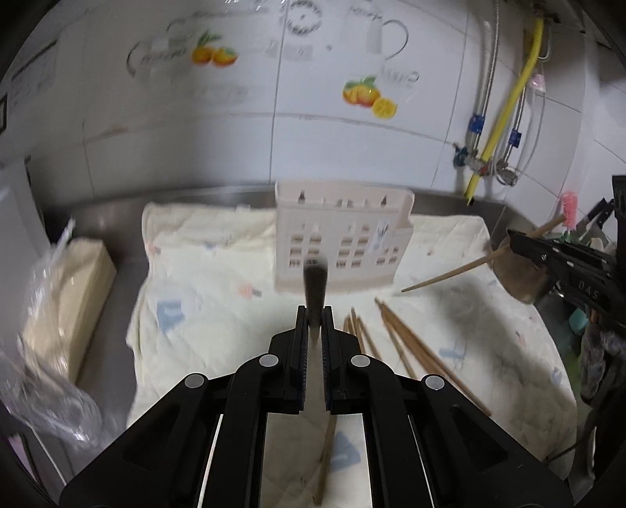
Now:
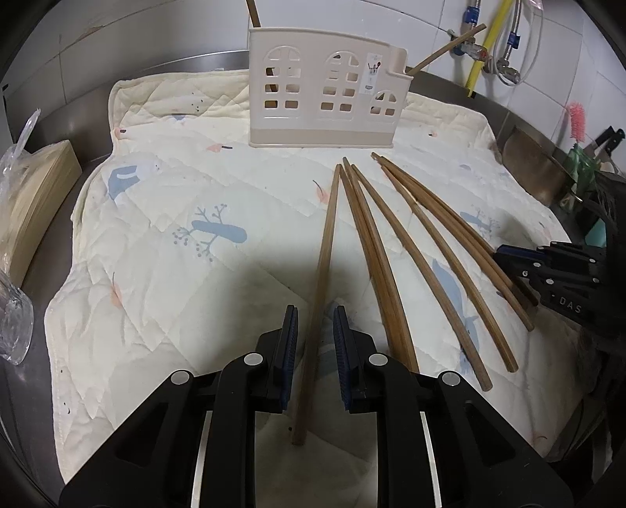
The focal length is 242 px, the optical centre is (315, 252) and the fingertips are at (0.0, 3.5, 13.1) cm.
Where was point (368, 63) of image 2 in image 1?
[378, 228]
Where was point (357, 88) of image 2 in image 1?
[367, 248]
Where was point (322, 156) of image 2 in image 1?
[334, 304]
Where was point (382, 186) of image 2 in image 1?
[379, 336]
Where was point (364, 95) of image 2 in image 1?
[372, 252]
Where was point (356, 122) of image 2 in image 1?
[364, 273]
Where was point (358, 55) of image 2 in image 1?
[370, 223]
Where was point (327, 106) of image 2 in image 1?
[341, 264]
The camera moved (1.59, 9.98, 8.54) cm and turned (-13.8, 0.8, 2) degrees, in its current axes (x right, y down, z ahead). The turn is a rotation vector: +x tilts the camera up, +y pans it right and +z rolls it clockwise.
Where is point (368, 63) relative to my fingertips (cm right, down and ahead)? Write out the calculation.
In image 1: (378, 228)
Lens distortion: too large to triangulate
Depth by eye ≈ 19.5 cm
Right of the camera ≈ 5.7 cm
Down from the camera ≈ -20.3 cm
Offset = (right, down, depth) - fingertips = (5.7, -20.3, 19.5) - (0.0, 3.5, 13.1) = (5.7, -23.8, 6.4) cm
Between the fingers? no
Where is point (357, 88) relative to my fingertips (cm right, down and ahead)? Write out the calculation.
In image 1: (367, 248)
Lens distortion: too large to triangulate
Depth by eye ≈ 22.0 cm
Right of the camera ≈ 4.6 cm
Down from the camera ≈ -18.3 cm
Offset = (right, down, depth) - fingertips = (4.6, -18.3, 22.0) - (0.0, 3.5, 13.1) = (4.6, -21.8, 8.9) cm
Between the fingers? no
